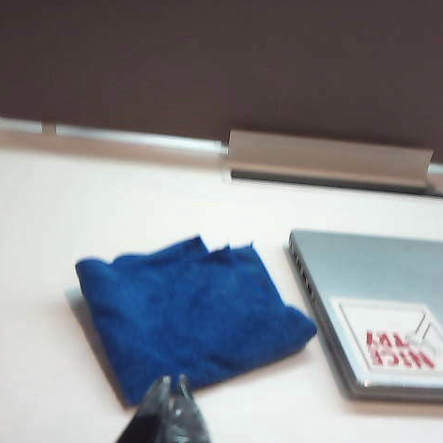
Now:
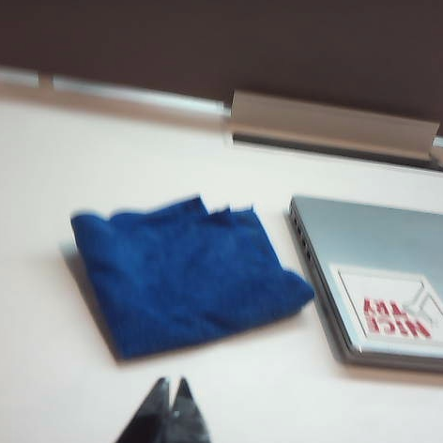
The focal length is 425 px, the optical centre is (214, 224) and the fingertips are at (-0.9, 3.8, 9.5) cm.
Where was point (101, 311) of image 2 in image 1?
[107, 357]
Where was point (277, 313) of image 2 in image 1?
[280, 351]
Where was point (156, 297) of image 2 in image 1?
[160, 339]
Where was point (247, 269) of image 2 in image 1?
[249, 307]
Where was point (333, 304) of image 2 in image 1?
[336, 339]
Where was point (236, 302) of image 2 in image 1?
[239, 341]
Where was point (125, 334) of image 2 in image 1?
[131, 379]
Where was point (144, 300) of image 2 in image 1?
[149, 343]
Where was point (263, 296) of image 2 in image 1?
[265, 333]
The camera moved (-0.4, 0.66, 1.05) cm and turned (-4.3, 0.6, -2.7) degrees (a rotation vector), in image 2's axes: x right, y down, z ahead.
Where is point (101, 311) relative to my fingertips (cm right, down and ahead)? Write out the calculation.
Match in image 1: (107, 357)
Lens distortion: small
Corrected for the turn = (107, 357) rotated by (4.3, -0.6, 2.7) degrees = (99, 318)
Shift in y = 318 − 311 = 7 px, too small to triangulate
Estimated depth ≈ 29.8 cm
Right of the camera = (x − centre x) × depth ÷ focal length = (101 − 214) × 29.8 ÷ 425 = -7.9 cm
Down from the camera = (y − centre y) × depth ÷ focal length = (311 − 224) × 29.8 ÷ 425 = 6.1 cm
Offset = (right, down, depth) − fingertips = (-7.9, 6.1, 29.8) − (-0.9, 3.8, 9.5) = (-7.0, 2.3, 20.3) cm
Between the fingers? no
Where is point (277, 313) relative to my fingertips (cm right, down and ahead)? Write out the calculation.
Match in image 1: (280, 351)
Lens distortion: small
Corrected for the turn = (280, 351) rotated by (4.3, -0.6, 2.7) degrees = (269, 320)
Shift in x = 269 − 277 = -8 px, too small to triangulate
Estimated depth ≈ 32.0 cm
Right of the camera = (x − centre x) × depth ÷ focal length = (277 − 214) × 32.0 ÷ 425 = 4.7 cm
Down from the camera = (y − centre y) × depth ÷ focal length = (313 − 224) × 32.0 ÷ 425 = 6.7 cm
Offset = (right, down, depth) − fingertips = (4.7, 6.7, 32.0) − (-0.9, 3.8, 9.5) = (5.6, 2.9, 22.5) cm
Between the fingers? no
